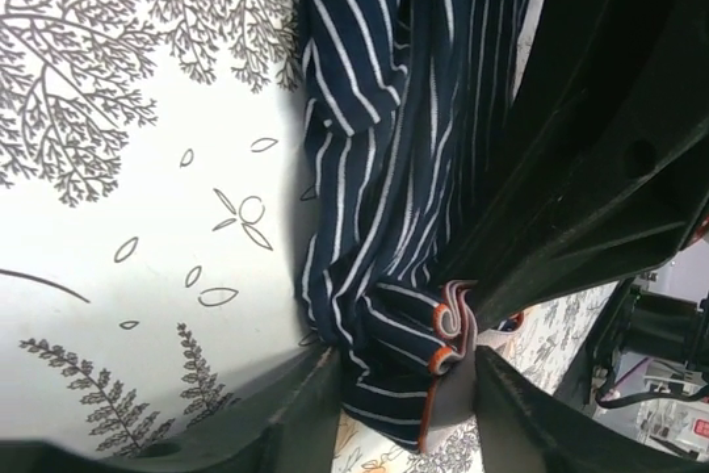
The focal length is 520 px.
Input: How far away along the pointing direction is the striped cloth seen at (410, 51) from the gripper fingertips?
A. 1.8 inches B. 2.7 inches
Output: A
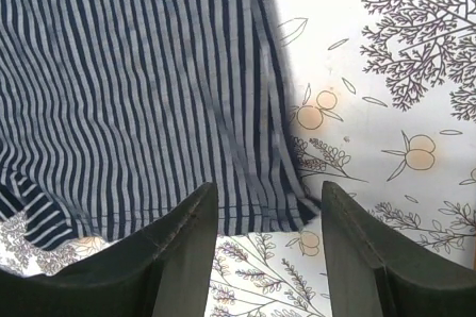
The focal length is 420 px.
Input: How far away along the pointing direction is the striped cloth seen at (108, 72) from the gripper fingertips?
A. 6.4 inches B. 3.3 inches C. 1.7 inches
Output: B
